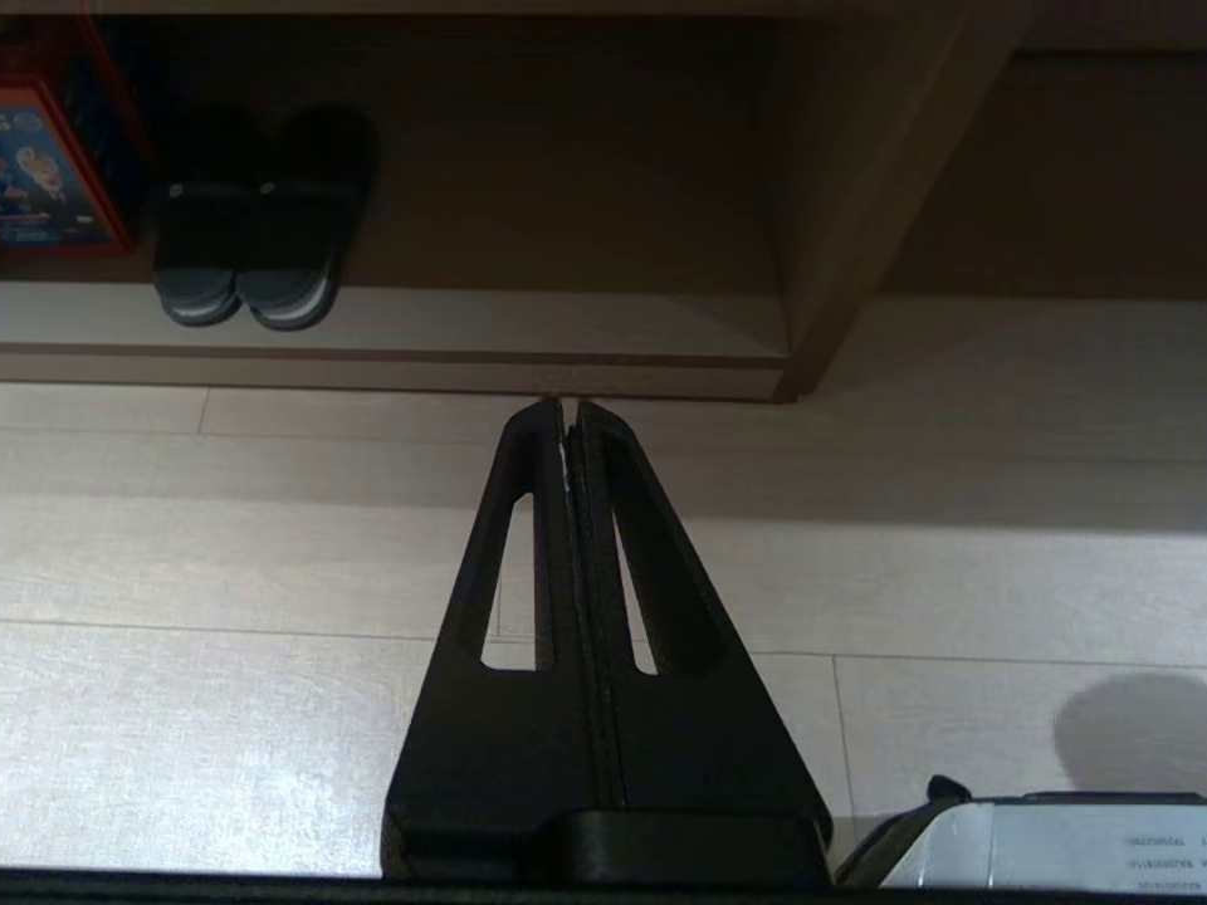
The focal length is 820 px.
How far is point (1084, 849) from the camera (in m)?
0.41
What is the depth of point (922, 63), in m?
0.51
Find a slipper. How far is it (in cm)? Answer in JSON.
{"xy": [215, 142], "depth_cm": 84.2}
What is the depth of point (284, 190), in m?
0.81
